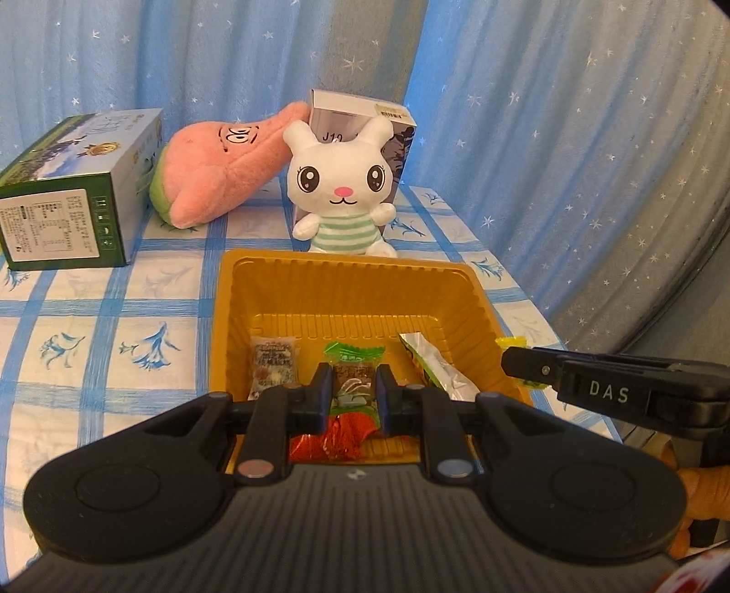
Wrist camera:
Say which is nearer to the lens: the spot at (106, 219) or the spot at (218, 410).
The spot at (218, 410)
Give me the depth of the spot at (621, 236).
821 millimetres
How much distance separates the camera from the spot at (228, 342)?
248 millimetres
Could you tell me how far apart the spot at (217, 358) and the spot at (106, 219) really are?
227 millimetres
So how far away from us is the spot at (217, 358) in this picture?
232 millimetres
Work out whether the spot at (178, 47) or the spot at (82, 175) is the more distant one.
The spot at (178, 47)
What distance is there between the spot at (82, 175) and the spot at (228, 342)?
247 millimetres
